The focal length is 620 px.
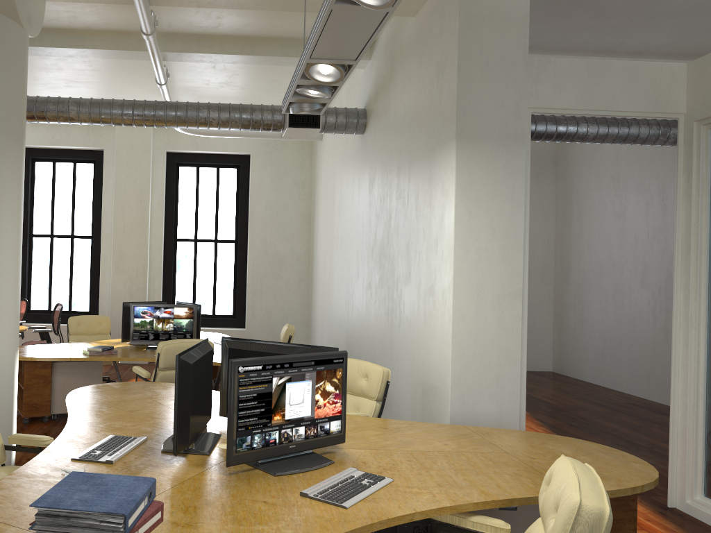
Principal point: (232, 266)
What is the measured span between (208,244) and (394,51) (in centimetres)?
1315

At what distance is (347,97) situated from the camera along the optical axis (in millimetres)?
8615

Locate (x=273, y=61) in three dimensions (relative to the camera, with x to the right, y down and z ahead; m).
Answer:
(0.50, -2.50, 7.50)

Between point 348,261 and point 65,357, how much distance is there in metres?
3.87

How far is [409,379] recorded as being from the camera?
5.59 metres

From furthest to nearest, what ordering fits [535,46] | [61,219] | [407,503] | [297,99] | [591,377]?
[61,219] > [591,377] > [535,46] > [297,99] > [407,503]

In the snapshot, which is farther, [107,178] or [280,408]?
[107,178]

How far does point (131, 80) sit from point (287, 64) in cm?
251

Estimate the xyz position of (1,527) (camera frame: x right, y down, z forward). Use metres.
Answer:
(-0.85, 0.96, 2.27)

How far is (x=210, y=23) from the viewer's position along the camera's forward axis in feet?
22.3

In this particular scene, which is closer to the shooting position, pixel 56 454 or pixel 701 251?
pixel 56 454

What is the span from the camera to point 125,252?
11227 mm

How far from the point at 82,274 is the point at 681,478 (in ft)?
50.9

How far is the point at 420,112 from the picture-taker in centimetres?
550

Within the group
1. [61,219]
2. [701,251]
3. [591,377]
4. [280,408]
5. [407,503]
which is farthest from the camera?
[61,219]

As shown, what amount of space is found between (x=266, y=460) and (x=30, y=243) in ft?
31.6

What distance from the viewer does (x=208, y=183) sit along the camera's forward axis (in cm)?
1923

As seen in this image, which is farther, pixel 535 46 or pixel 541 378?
pixel 541 378

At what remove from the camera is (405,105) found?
593 cm

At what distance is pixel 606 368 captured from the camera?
33.1 ft

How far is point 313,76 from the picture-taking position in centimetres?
364

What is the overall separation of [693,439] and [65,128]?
33.6ft

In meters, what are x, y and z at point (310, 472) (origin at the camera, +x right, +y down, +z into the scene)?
(0.38, 1.00, 3.00)
